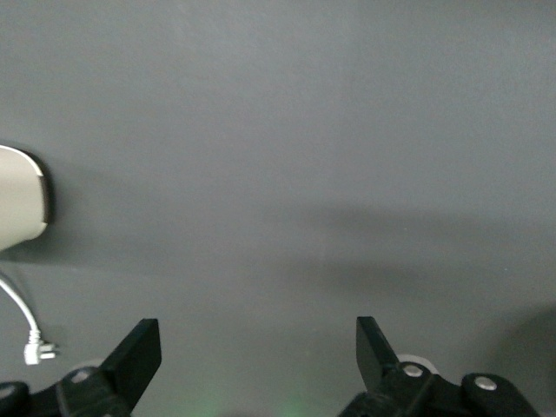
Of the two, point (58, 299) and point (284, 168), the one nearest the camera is point (284, 168).
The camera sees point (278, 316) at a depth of 52.4cm.
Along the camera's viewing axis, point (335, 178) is 46.0cm out.
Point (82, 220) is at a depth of 50.2cm.
